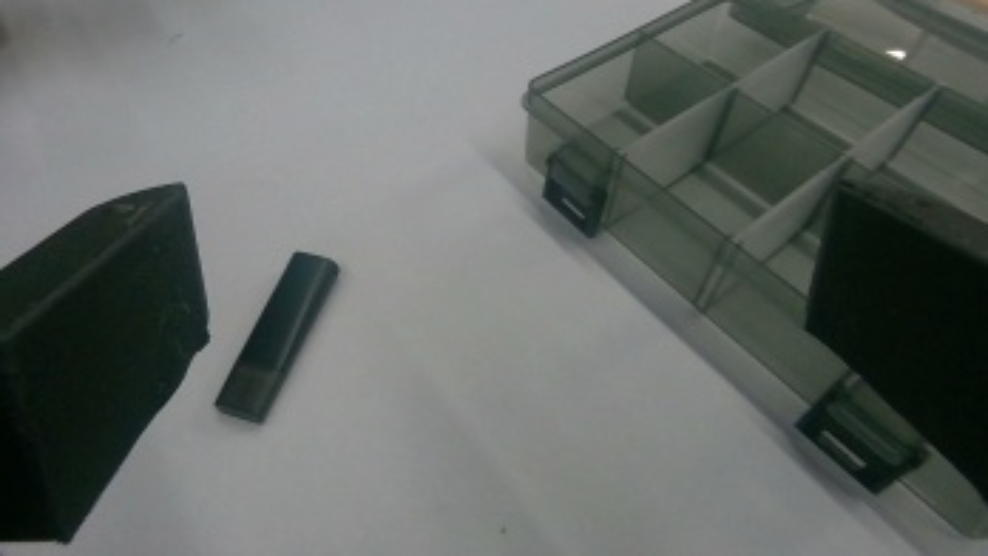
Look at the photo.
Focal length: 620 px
By my estimate, the stick is 20.8 centimeters from the camera.
Tip to tip, the stick measures about 6.1 centimeters.
Measured from the camera, the box is 23.4 centimeters away.
